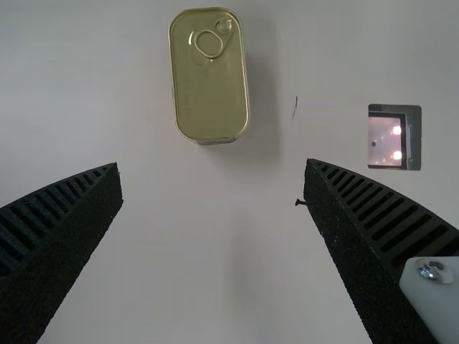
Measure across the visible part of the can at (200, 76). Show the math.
Real size ≈ 5.7 cm
Endpoints: (172, 79), (245, 73)
Size in the image = √((245 - 172)² + (79 - 73)²) = 73 px
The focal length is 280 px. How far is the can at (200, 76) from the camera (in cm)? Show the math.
Distance from the camera = focal length × real size / size in the image = 280 × 5.7 / 73 = 21.9 cm
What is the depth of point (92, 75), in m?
0.27
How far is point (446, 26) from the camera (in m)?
0.28
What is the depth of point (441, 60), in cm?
27.5
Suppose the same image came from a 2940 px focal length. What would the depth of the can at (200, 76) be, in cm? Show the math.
Distance from the camera = focal length × real size / size in the image = 2940 × 5.7 / 73 = 229.6 cm
